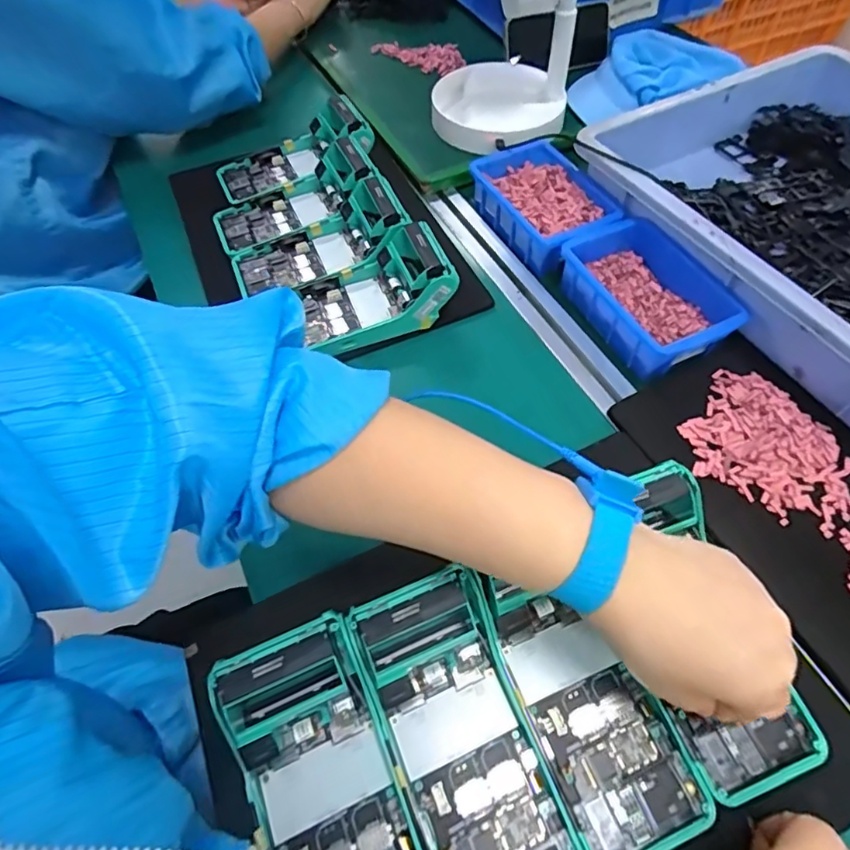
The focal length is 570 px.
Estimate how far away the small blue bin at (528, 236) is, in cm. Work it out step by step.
Endpoints: (471, 165), (559, 263)
Real span ≈ 13.8 cm
Span in pixels = √((559 - 471)² + (263 - 165)²) = 132 px
Distance from the camera = focal length · real span / span in pixels = 570 · 13.8 / 132 = 59.6 cm
